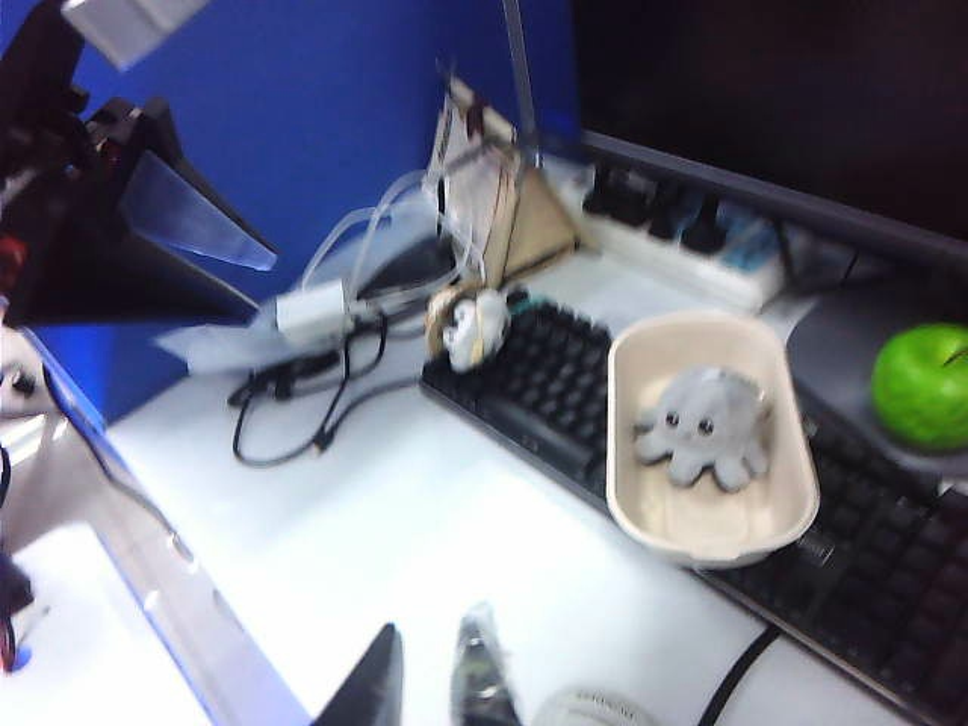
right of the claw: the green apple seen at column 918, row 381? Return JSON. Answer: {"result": true}
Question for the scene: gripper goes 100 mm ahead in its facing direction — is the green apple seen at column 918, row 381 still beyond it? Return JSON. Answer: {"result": true}
